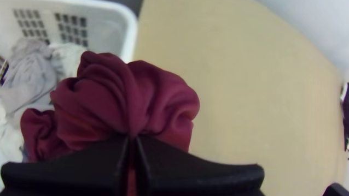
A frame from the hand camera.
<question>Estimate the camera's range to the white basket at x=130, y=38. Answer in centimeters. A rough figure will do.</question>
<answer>Its depth is about 32cm.</answer>
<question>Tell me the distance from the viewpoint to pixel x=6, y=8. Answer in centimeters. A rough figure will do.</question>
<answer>I'd say 27cm.</answer>
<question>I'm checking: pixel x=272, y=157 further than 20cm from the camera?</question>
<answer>Yes</answer>
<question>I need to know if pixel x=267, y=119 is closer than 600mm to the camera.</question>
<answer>Yes</answer>
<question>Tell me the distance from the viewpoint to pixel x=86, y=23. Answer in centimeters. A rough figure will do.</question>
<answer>Close to 35cm.</answer>
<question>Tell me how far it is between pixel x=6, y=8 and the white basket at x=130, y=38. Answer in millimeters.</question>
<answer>roughly 323mm</answer>
